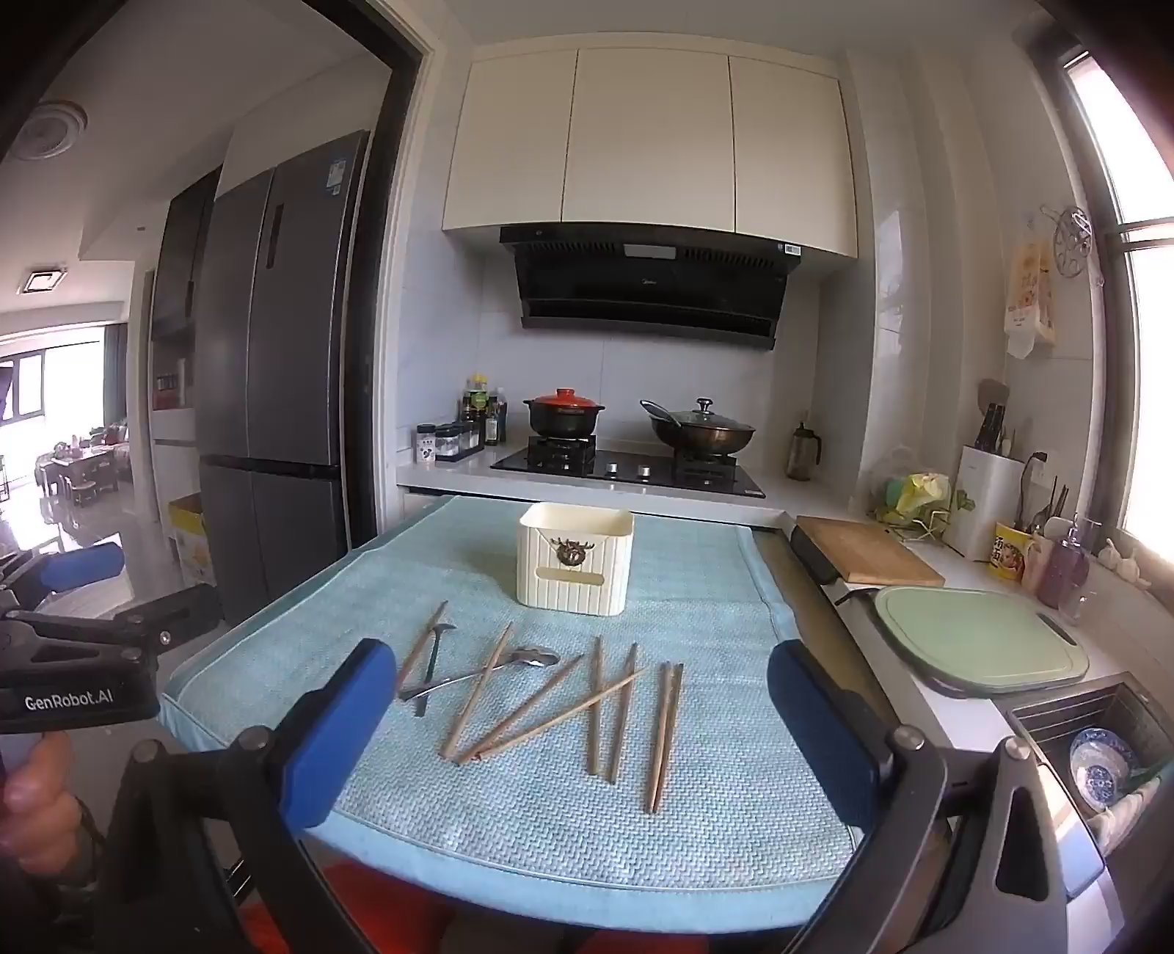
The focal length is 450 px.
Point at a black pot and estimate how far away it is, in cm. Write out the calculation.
Pixel: (564, 415)
Edges: (530, 413), (598, 413)
Size in the image = 598 - 530 = 68 px
Actual size ≈ 20.8 cm
Distance = focal length * actual size / size in the image = 450 * 20.8 / 68 = 137.6 cm
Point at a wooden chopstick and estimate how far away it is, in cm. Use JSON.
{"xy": [467, 710], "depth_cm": 41.4}
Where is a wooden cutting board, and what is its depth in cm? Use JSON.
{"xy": [866, 555], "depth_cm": 70.3}
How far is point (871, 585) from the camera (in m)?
0.607
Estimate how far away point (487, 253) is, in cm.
149.1
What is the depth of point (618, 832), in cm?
29.6
